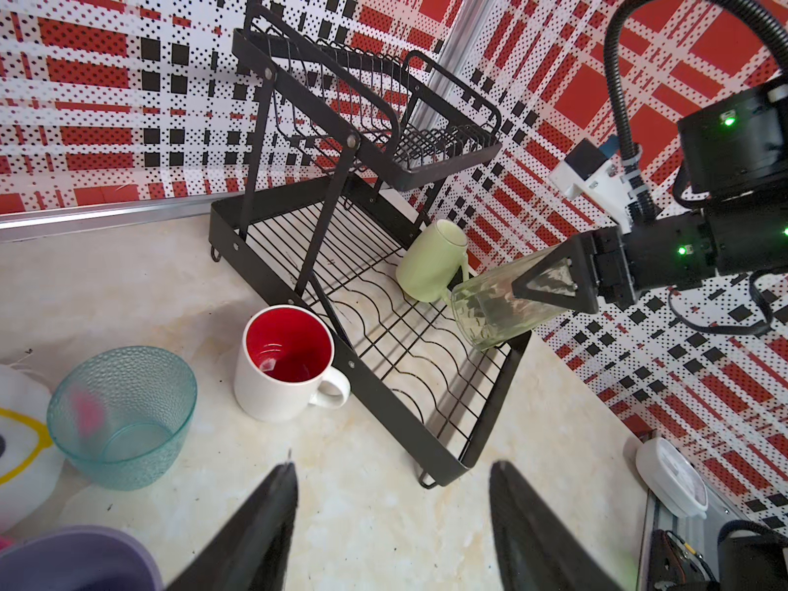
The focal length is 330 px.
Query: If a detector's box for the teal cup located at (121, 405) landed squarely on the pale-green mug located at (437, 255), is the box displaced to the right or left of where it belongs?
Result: right
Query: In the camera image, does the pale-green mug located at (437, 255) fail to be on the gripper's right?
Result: no
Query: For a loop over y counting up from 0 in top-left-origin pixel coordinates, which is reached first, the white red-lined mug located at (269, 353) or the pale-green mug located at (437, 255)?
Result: the pale-green mug
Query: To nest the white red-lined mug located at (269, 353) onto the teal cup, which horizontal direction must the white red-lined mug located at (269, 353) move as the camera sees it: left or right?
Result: left
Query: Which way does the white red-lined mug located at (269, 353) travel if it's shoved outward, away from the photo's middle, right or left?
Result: left
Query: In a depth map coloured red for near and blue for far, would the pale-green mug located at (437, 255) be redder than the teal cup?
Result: no
